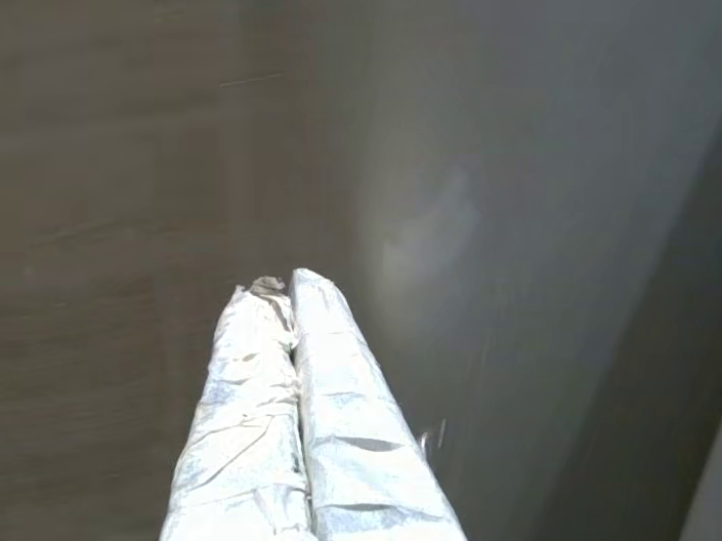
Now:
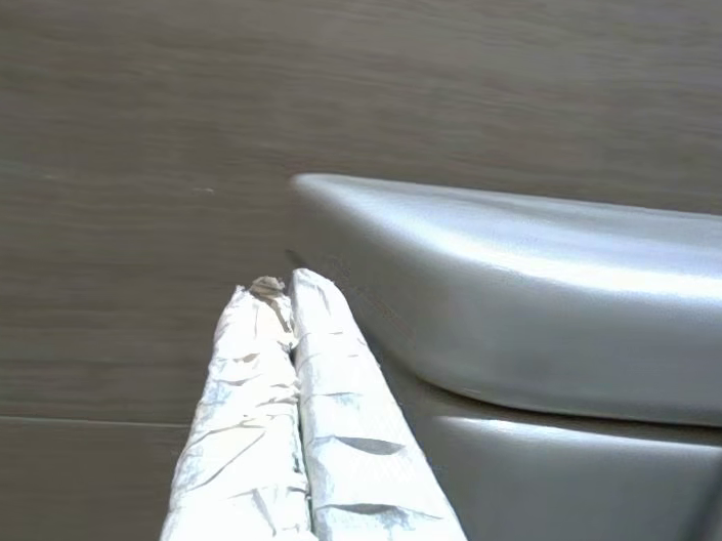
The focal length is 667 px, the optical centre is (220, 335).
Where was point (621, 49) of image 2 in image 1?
out of view
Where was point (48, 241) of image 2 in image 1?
out of view
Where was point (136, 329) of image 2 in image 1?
[50, 1]
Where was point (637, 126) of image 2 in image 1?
out of view
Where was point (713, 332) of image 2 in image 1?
out of view
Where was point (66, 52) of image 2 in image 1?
out of view
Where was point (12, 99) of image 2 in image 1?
out of view
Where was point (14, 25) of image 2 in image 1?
out of view
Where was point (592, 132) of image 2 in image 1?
out of view
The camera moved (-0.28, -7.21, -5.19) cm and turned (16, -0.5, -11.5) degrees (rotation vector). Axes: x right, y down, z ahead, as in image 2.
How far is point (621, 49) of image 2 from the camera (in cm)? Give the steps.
In image 1: out of view, so can't triangulate
Depth: about 36.1 cm
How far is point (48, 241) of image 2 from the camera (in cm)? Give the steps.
In image 1: out of view, so can't triangulate
Depth: about 36.4 cm
